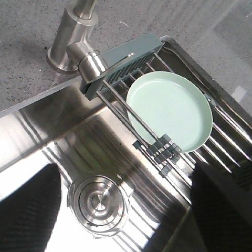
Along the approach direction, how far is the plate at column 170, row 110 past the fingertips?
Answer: About 0.415 meters.
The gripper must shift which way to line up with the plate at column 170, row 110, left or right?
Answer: Right.
